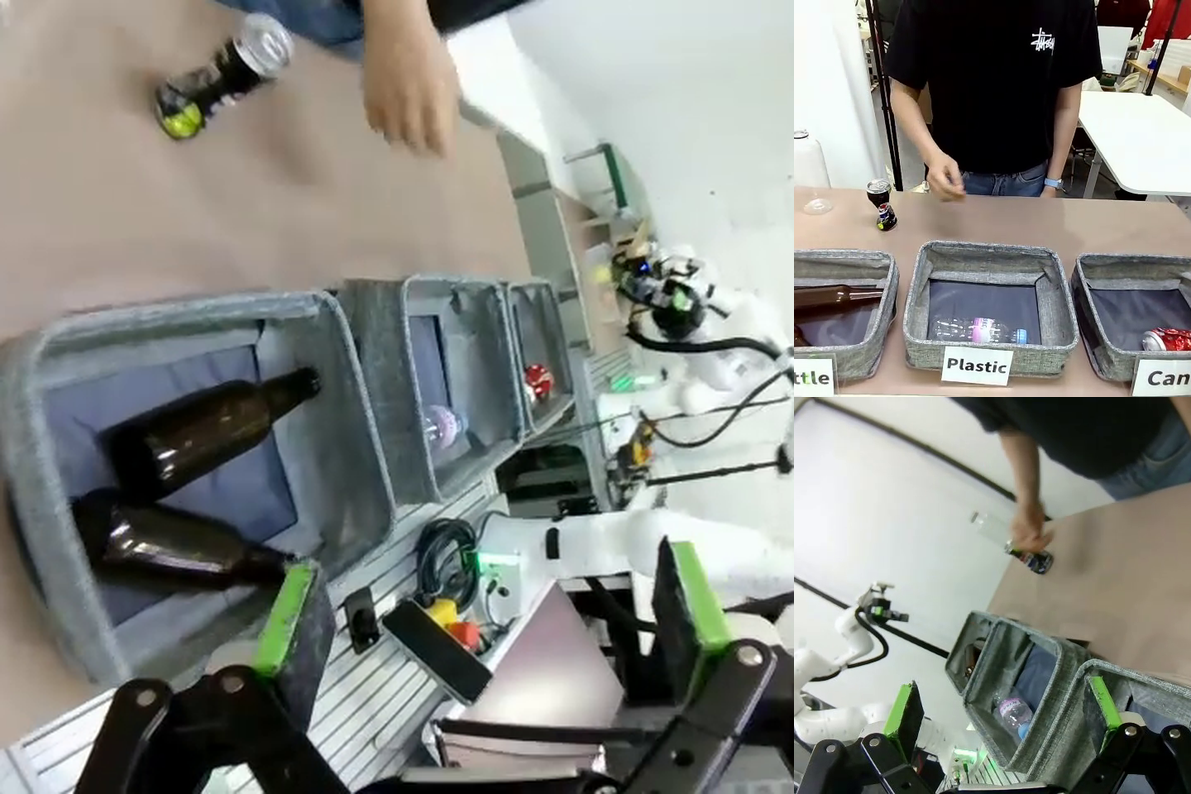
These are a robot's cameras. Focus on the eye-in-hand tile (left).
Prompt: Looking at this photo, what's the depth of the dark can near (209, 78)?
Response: The camera is 16.5 in from the dark can near (209, 78).

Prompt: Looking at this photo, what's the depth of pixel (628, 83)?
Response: The camera is 116.9 in from pixel (628, 83).

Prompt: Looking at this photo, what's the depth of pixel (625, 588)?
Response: The camera is 80.9 in from pixel (625, 588).

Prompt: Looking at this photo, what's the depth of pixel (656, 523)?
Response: The camera is 35.3 in from pixel (656, 523).

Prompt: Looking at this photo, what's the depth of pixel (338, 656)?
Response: The camera is 29.0 in from pixel (338, 656).

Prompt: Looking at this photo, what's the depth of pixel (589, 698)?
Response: The camera is 44.5 in from pixel (589, 698).

